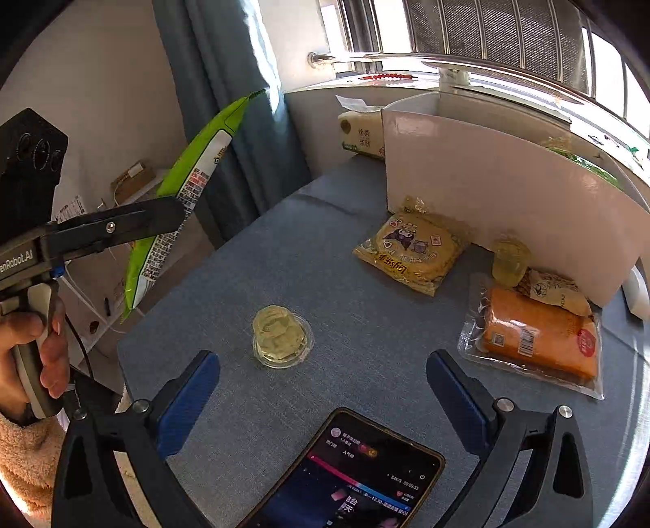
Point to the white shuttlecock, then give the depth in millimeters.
not in view

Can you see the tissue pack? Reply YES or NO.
YES

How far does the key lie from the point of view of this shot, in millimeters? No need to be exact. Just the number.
not in this picture

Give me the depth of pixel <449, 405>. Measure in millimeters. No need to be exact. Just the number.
79

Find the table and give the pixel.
<366, 325>

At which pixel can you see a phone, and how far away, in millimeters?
<349, 475>, 108 mm

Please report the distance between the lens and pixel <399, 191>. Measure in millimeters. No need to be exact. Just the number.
242

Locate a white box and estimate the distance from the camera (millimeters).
<508, 194>, 158 mm

